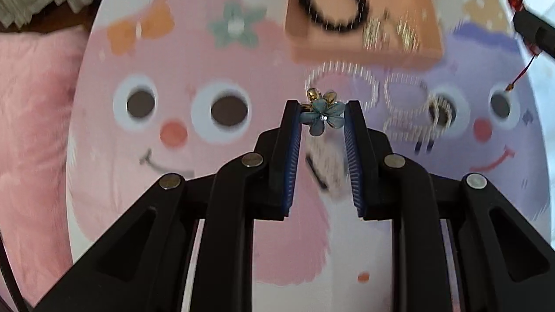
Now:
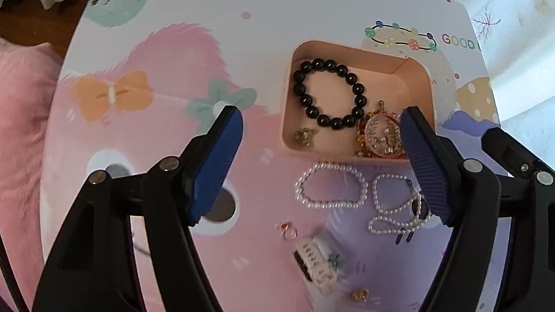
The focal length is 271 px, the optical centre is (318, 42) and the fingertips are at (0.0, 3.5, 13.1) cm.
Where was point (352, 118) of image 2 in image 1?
[357, 22]
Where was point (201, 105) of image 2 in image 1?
[218, 26]
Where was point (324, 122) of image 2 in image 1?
[330, 27]
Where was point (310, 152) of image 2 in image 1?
[318, 51]
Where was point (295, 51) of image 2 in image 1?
out of view
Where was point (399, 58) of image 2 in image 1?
out of view
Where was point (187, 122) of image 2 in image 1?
[205, 39]
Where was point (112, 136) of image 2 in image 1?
[137, 63]
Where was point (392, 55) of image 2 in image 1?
out of view
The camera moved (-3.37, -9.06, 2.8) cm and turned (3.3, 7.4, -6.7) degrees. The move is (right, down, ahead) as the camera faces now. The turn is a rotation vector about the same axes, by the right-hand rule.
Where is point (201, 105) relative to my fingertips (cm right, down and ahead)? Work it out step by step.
Match in image 1: (218, 26)
Lens distortion: too large to triangulate
Depth by eye ≈ 27.4 cm
Right of the camera ≈ -12.9 cm
Down from the camera ≈ 7.0 cm
From the fingertips = (right, down, depth) - fingertips = (-12.9, 7.0, 27.4) - (0.0, 3.5, 13.1) = (-12.9, 3.5, 14.3) cm
Would closing now pinch that exact spot? no
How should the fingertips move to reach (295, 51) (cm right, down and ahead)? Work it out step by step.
Match in image 1: out of view, so can't triangulate
Depth by eye ≈ 29.2 cm
Right of the camera = (x - centre x) · depth / focal length = (295 - 318) · 29.2 / 271 = -2.5 cm
Down from the camera = (y - centre y) · depth / focal length = (51 - 42) · 29.2 / 271 = 1.0 cm
From the fingertips = (right, down, depth) - fingertips = (-2.5, 1.0, 29.2) - (0.0, 3.5, 13.1) = (-2.5, -2.5, 16.1) cm
Would closing now pinch that exact spot? no
